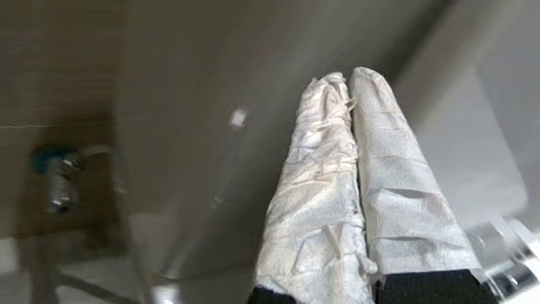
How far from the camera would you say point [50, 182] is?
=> 588mm.
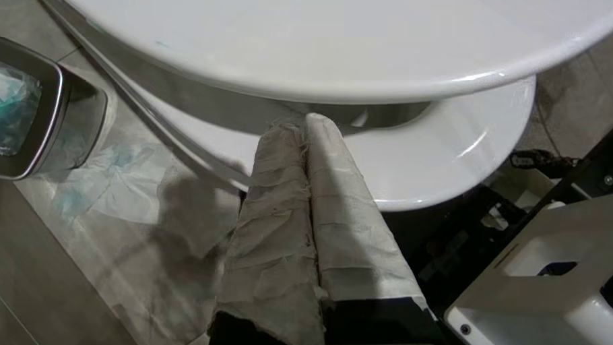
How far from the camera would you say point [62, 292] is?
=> 803mm.
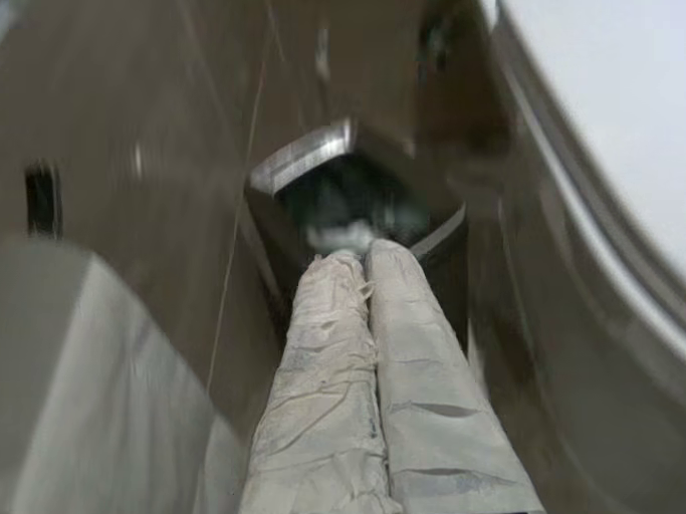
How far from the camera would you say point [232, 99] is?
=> 798mm.
